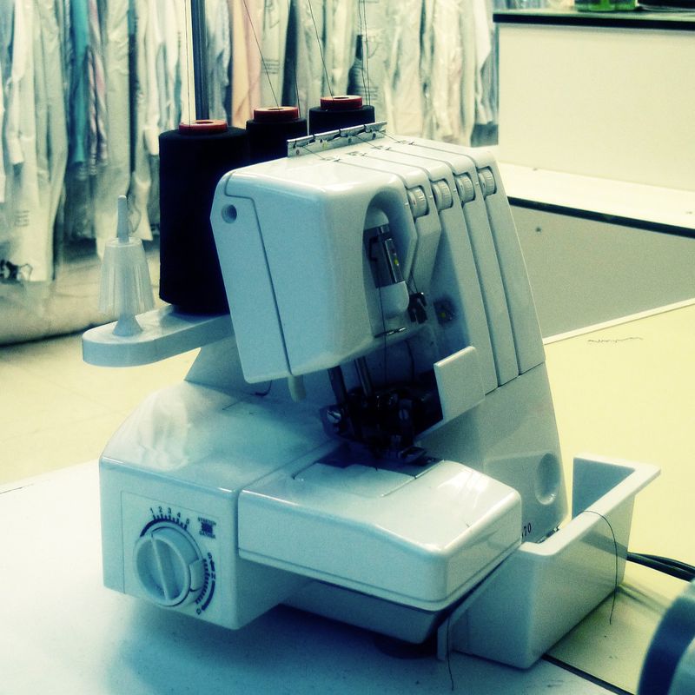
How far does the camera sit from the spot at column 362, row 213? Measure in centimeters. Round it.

84 cm.

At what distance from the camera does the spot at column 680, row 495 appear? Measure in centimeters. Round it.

108 cm.

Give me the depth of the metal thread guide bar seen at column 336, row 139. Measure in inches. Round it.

37 in.

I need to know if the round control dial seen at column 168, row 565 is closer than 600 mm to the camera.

No.

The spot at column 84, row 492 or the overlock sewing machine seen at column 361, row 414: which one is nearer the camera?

The overlock sewing machine seen at column 361, row 414.

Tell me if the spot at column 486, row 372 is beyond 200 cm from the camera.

No.

